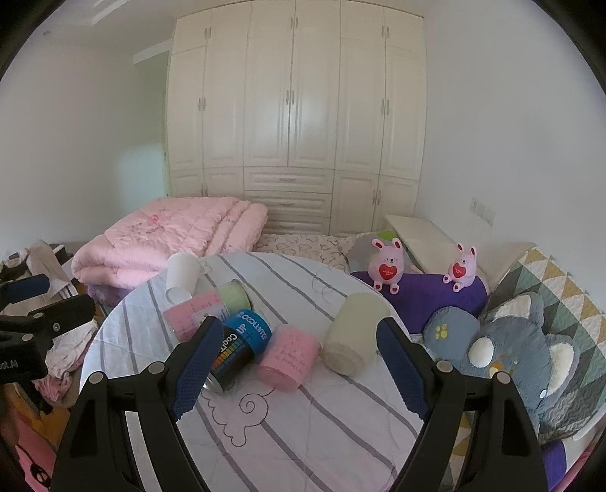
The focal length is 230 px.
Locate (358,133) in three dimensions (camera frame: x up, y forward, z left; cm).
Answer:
(104.4, 169.6, -49.8)

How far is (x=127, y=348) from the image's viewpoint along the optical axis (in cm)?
28.1

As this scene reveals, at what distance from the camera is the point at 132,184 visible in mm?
2397

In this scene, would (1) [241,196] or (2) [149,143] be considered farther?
(2) [149,143]

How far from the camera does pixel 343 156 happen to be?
1804mm

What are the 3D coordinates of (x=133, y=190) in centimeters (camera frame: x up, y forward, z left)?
(92.0, 244.0, 218.3)

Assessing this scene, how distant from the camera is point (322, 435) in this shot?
0.206m

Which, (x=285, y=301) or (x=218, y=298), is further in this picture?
(x=285, y=301)

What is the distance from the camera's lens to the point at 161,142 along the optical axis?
9.142 ft

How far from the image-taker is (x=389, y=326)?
98 mm

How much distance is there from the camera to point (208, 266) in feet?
1.663

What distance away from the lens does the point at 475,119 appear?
0.905 meters

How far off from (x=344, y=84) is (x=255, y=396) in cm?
206.5

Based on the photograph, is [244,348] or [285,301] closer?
[244,348]

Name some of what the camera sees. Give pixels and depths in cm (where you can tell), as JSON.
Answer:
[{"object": "pink cup", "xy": [290, 358], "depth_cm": 25.3}, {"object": "white wardrobe", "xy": [295, 114], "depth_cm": 165.6}, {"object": "grey plush toy", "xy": [523, 352]}, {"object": "pale beige cup", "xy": [356, 339], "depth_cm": 27.3}]

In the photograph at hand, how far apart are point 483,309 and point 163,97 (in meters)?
4.228

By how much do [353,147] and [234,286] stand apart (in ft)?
5.907

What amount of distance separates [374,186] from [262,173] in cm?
97.5
